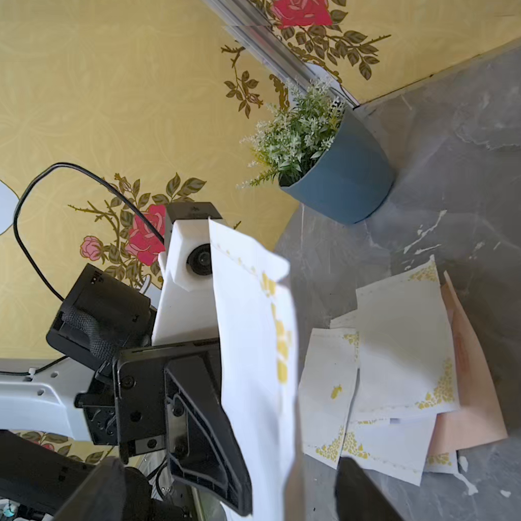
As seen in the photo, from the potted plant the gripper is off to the left.
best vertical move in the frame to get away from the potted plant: down
